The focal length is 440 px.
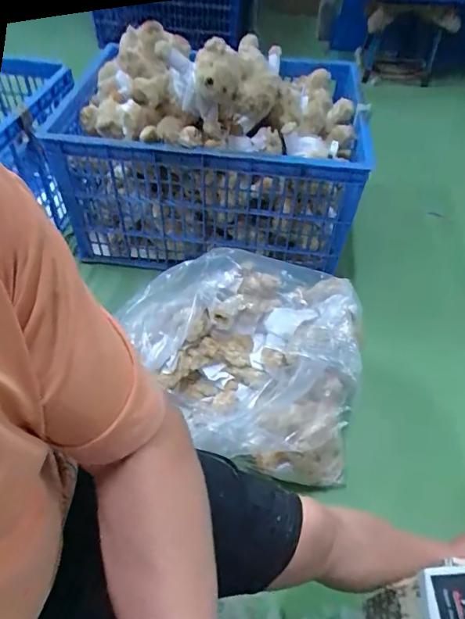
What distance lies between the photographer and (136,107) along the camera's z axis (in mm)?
1081

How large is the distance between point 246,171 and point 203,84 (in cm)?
21.1

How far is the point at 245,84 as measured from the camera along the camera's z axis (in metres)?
0.998

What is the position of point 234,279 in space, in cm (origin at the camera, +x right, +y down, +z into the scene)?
(0.4, -6.8, 98.8)

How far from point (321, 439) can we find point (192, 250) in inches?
27.32

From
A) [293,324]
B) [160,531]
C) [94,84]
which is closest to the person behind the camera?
[160,531]

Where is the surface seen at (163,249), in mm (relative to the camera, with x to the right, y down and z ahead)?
(-211, -182, 1330)

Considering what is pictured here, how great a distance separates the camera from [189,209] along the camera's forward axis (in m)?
1.210

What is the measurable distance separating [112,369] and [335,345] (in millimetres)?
611

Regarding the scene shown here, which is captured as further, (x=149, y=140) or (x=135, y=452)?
(x=149, y=140)

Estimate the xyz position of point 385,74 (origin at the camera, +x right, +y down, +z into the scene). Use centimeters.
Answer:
(70.7, -108.6, 202.2)

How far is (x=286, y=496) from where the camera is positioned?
0.600 m

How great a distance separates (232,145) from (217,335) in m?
0.497

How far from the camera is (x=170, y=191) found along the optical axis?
1.168 meters

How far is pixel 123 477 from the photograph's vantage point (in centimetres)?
33.6

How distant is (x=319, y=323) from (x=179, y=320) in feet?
1.035

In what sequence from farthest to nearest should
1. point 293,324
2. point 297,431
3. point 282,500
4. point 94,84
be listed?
1. point 94,84
2. point 293,324
3. point 297,431
4. point 282,500

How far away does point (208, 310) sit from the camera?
1.029 m

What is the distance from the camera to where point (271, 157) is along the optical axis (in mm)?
993

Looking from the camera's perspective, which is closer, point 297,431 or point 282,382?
point 297,431

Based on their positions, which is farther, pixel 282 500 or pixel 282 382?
pixel 282 382

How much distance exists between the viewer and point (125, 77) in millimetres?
1164

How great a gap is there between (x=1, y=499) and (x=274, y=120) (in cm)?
107.3
